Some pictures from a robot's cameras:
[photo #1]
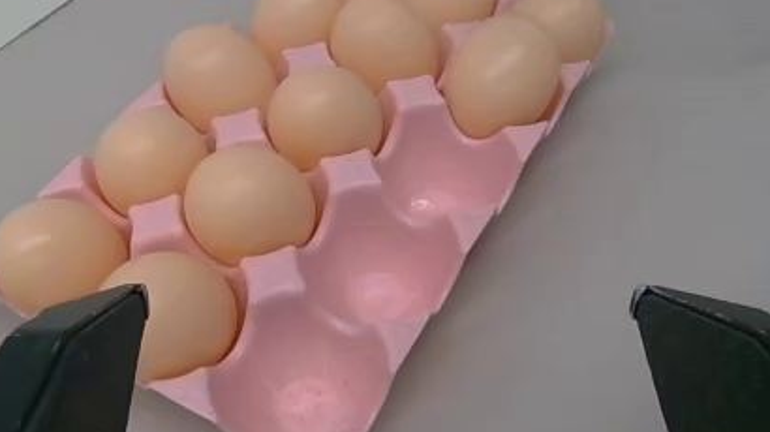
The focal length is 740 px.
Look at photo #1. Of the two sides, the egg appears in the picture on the left.
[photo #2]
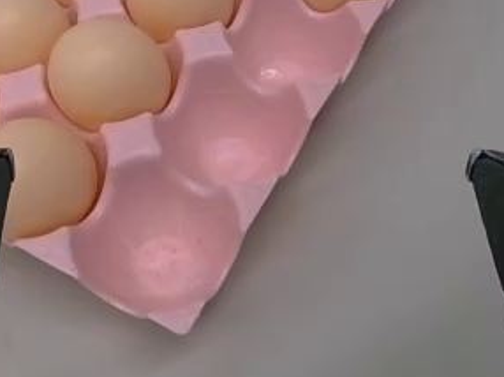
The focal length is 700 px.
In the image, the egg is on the left.
